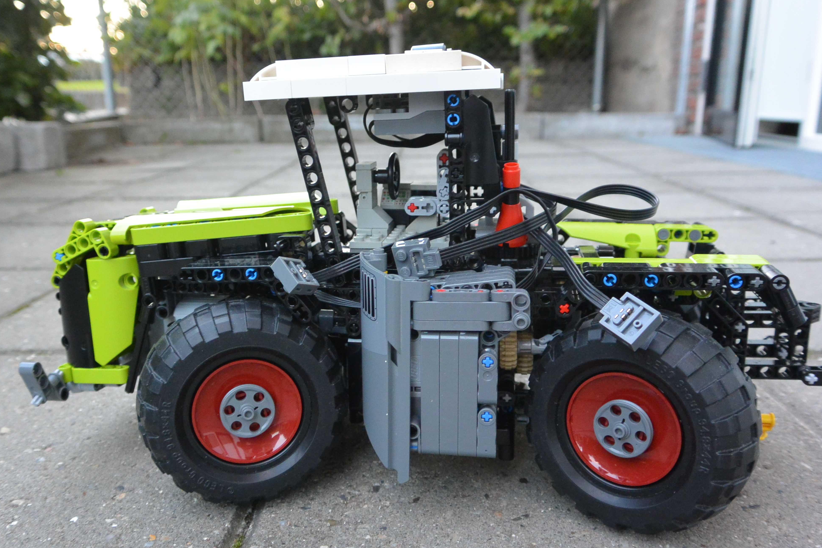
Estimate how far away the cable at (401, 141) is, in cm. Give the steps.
Edge pixels: (366, 132), (444, 135)
Physical size ≈ 3.7 cm
Apparent size = √((444 − 366)² + (135 − 132)²) = 78 px
Focal length ≈ 730 px
Depth = focal length × physical size / apparent size = 730 × 3.7 / 78 = 34.6 cm
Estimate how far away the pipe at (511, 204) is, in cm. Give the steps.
Edge pixels: (505, 163), (513, 247)
Physical size ≈ 4.1 cm
Apparent size = √((513 − 505)² + (247 − 163)²) = 84 px
Depth = focal length × physical size / apparent size = 730 × 4.1 / 84 = 35.6 cm
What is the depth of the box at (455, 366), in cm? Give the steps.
Edge pixels: (400, 275), (400, 482)
Physical size ≈ 9.1 cm
Apparent size = 482 − 275 = 207 px
Depth = focal length × physical size / apparent size = 730 × 9.1 / 207 = 32.1 cm
